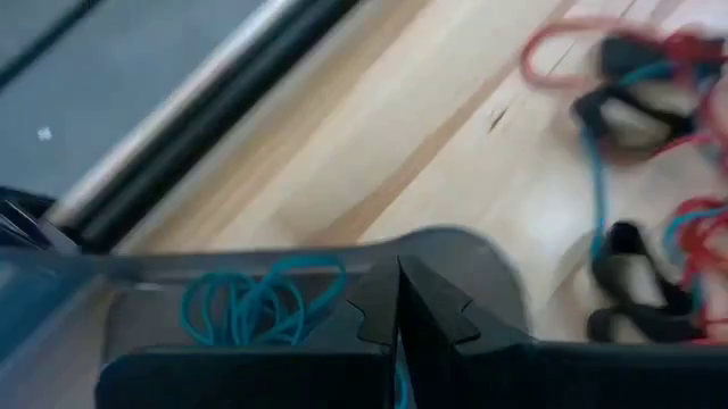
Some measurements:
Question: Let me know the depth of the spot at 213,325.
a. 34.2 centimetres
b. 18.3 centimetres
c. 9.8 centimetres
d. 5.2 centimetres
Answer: b

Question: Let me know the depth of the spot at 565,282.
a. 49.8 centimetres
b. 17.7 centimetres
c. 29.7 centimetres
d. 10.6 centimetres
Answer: b

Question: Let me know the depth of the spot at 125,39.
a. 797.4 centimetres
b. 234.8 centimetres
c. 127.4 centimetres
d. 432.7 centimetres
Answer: c

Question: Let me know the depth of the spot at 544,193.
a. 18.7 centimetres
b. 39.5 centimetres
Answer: a

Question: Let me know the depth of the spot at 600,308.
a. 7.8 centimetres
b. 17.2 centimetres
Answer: b

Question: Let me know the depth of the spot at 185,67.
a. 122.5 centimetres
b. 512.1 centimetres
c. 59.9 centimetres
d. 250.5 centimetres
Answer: a

